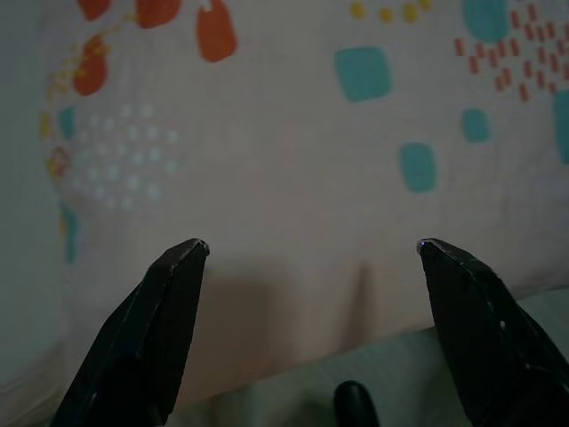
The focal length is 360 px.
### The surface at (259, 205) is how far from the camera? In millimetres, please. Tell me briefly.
The depth is 171 mm.

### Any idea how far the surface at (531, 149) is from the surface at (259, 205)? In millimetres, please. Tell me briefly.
The distance is about 147 mm.

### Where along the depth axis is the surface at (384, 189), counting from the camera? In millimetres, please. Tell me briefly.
Maybe 173 mm.

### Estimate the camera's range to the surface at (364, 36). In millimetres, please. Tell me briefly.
Estimated at 170 mm.

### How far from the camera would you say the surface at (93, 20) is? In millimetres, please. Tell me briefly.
I'd estimate 200 mm.

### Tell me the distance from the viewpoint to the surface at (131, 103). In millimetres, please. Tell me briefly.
Looks like 181 mm.

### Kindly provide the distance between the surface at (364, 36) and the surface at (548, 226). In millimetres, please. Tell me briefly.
Approximately 141 mm.

